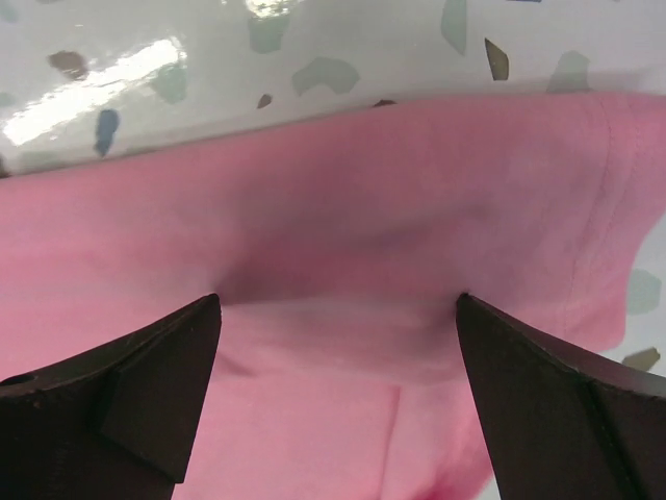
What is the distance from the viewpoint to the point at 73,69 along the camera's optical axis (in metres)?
0.120

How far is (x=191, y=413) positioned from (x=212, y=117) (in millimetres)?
90

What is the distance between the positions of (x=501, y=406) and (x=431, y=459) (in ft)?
0.345

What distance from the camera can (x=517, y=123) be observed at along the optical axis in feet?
0.391

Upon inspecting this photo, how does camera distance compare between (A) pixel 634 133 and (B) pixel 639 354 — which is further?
(B) pixel 639 354

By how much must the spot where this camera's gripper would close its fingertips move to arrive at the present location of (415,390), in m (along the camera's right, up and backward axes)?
(0.033, -0.039, -0.025)

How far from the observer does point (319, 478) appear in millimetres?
215

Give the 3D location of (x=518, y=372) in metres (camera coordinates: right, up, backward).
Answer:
(0.042, -0.028, -0.097)

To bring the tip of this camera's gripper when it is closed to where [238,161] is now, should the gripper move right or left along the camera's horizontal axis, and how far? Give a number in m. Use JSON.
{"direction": "left", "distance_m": 0.031}

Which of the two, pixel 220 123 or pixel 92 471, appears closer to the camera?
pixel 92 471

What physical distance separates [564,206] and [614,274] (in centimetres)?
3.7

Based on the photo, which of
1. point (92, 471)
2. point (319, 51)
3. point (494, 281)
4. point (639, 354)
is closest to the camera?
point (92, 471)

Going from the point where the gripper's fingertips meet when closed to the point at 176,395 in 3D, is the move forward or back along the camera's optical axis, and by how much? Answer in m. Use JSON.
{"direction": "back", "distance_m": 0.041}

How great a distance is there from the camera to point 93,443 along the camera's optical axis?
0.073 m

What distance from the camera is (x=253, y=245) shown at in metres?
0.141

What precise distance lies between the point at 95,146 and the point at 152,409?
0.088m

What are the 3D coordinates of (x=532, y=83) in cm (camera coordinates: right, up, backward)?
(5.6, 5.1, -11.9)

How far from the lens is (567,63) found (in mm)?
116

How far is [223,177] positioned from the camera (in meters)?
0.131

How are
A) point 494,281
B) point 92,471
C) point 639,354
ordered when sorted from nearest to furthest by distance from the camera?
1. point 92,471
2. point 494,281
3. point 639,354

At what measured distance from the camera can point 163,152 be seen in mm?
131

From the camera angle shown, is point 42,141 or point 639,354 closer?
point 42,141

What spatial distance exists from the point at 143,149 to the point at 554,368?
0.132 metres

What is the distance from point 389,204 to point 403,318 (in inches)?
1.76

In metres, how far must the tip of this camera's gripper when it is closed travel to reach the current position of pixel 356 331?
0.014

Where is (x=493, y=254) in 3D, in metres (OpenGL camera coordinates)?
(0.052, 0.001, -0.139)

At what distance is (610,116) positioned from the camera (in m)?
0.118
